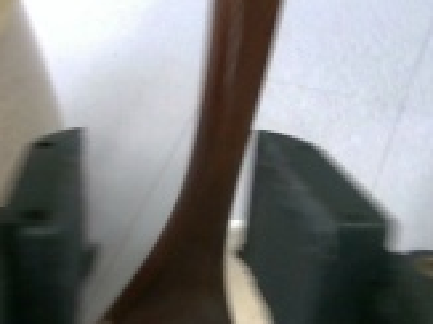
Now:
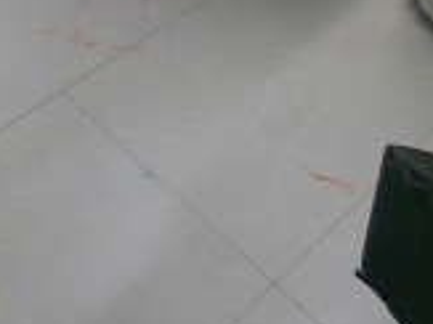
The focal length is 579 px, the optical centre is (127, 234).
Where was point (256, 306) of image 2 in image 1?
out of view
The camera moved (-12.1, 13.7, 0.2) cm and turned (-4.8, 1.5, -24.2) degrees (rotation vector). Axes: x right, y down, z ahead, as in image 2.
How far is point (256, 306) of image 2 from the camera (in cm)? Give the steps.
Same point in image 1: out of view, so can't triangulate
Depth by eye ≈ 15.8 cm
